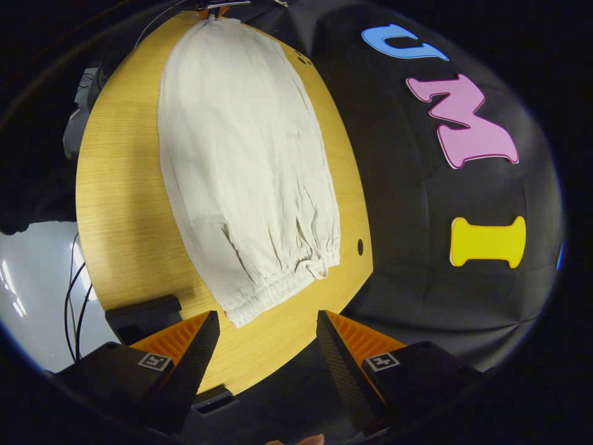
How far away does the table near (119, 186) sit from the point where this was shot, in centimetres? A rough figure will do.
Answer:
about 12 centimetres
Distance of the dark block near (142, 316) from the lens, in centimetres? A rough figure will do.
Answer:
about 11 centimetres
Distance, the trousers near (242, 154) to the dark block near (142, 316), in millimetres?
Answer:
about 240 millimetres
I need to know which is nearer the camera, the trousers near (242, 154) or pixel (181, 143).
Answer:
pixel (181, 143)
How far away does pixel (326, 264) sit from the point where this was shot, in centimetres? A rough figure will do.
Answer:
about 37 centimetres
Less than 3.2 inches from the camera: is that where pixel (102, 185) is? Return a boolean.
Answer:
false
